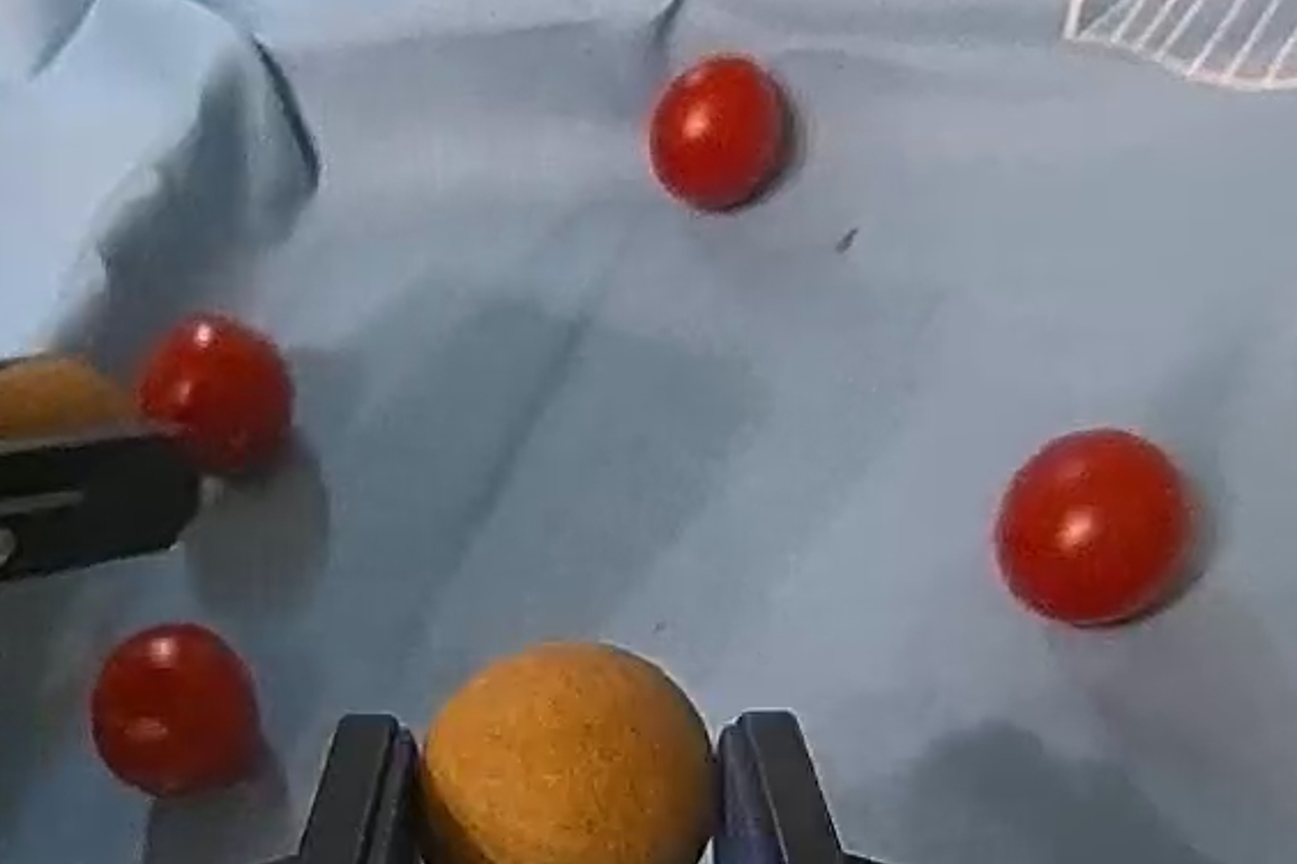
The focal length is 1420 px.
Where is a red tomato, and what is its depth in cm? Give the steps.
Location: (173, 706)
Edges: (152, 627), (193, 792)
Size in pixels = √((193 - 152)² + (792 - 627)²) = 170 px
Physical size ≈ 2.8 cm
Distance from the camera = focal length · physical size / size in pixels = 1420 · 2.8 / 170 = 23.4 cm
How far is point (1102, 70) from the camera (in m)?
0.252
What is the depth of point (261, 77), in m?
0.324
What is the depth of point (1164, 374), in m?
0.219
